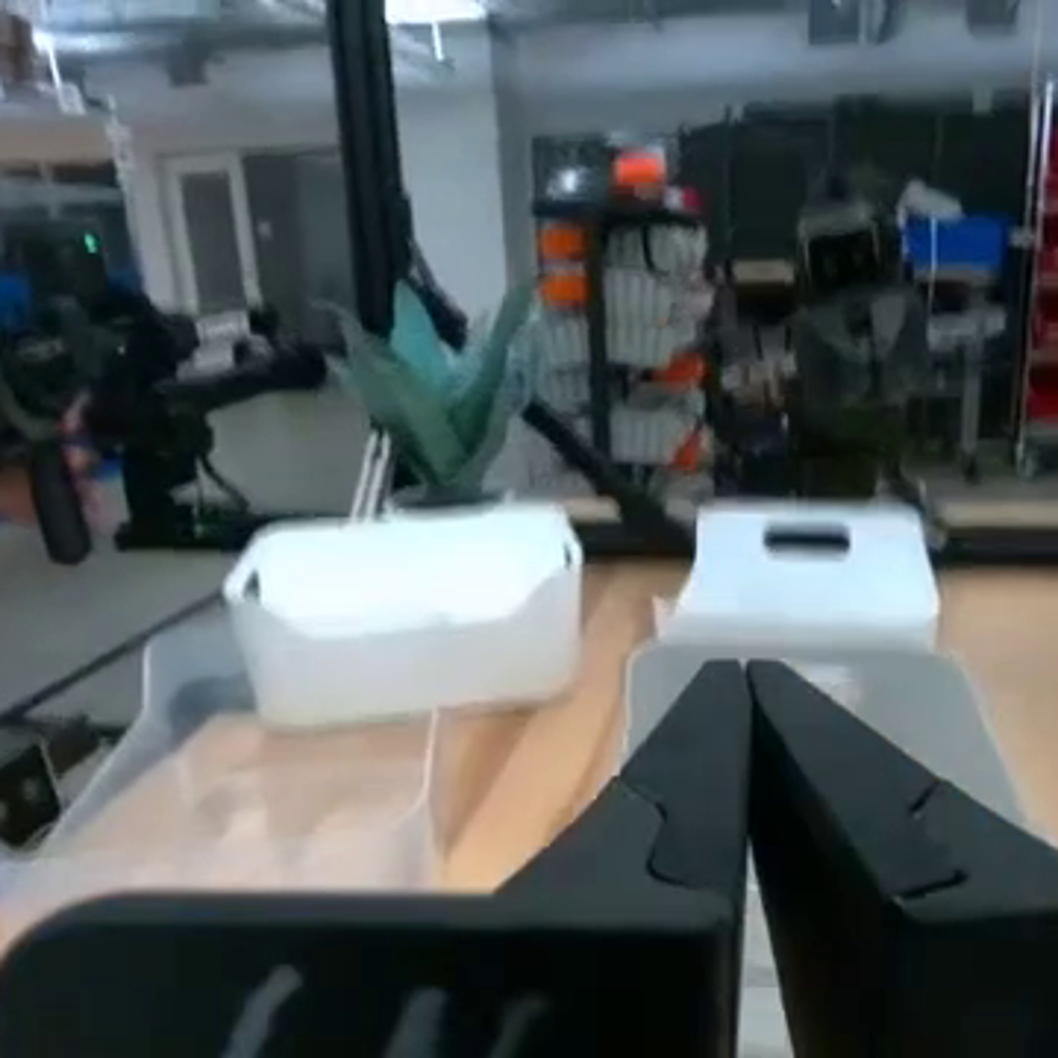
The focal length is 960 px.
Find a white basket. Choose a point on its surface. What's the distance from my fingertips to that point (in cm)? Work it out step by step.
Where the fingertips would meet: pixel (743, 696), depth ≈ 10.9 cm
White basket: pixel (445, 562), depth ≈ 60.5 cm
Ahead = object depth - fingertip depth = 60.5 - 10.9 = 49.6 cm
Right of the fingertips ≈ -14.0 cm
Down from the fingertips ≈ 0.0 cm
Distance = √(ahead² + right² + down²) = √(49.6² + (-14.0)² + 0.0²) = 51.5 cm
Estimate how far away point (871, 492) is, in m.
0.725
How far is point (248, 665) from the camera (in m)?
0.509
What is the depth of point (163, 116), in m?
3.902
